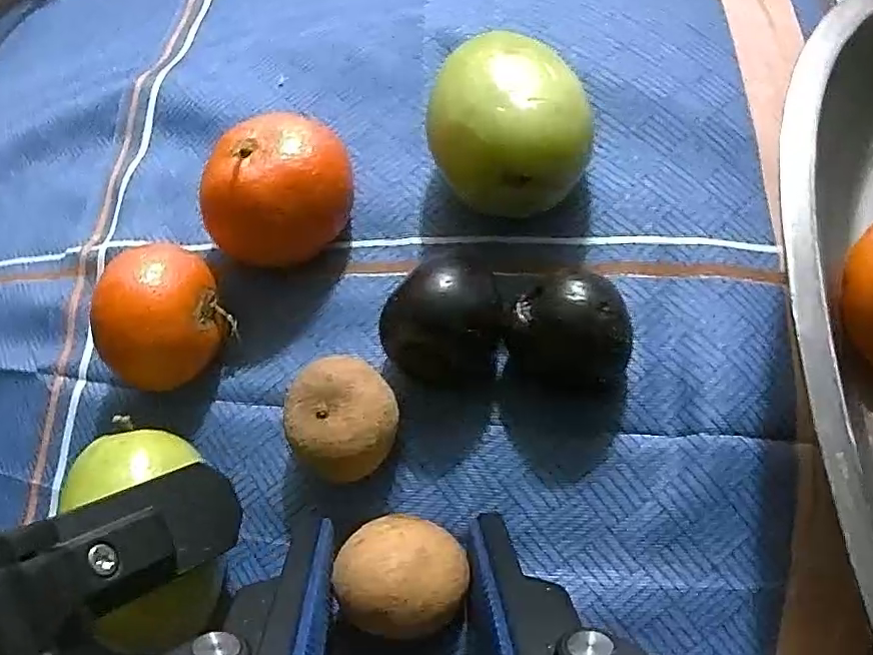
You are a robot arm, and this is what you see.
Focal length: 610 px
the small dark fruit at x=572, y=335 aperture needed = 25 mm
lens-to-small dark fruit at x=572, y=335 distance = 113 mm
